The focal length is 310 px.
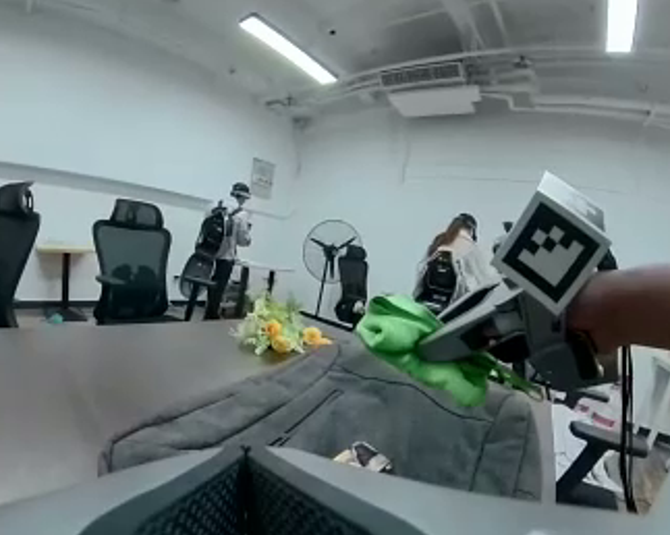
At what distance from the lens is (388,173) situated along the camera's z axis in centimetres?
401.0

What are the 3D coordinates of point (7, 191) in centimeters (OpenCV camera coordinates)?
(-136.2, -38.3, 86.0)

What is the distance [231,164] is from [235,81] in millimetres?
1082

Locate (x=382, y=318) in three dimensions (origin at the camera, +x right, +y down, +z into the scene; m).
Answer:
(0.050, 0.051, 0.326)

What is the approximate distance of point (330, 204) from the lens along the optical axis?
4.397m

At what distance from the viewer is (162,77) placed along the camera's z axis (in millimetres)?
2804

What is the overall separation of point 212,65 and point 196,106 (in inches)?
21.36

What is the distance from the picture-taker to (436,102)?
3.226 m

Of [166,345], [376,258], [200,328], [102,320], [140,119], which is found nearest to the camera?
[166,345]

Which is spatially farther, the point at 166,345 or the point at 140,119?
the point at 140,119

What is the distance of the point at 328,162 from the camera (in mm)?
4452

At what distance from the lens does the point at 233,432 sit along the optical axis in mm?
257

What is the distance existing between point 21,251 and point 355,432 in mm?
1368

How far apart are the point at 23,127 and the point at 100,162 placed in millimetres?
815

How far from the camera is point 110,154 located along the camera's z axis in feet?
8.243

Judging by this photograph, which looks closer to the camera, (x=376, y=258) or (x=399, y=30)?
(x=399, y=30)

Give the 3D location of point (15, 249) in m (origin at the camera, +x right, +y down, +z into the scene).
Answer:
(-1.245, -0.108, 0.829)

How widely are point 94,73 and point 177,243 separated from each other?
6.791 ft

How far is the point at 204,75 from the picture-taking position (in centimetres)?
321.2

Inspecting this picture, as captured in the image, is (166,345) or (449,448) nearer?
(449,448)

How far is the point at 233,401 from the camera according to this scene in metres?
0.302

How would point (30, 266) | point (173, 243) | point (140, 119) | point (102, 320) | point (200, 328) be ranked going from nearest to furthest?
point (200, 328), point (102, 320), point (30, 266), point (140, 119), point (173, 243)

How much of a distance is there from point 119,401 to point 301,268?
13.684ft
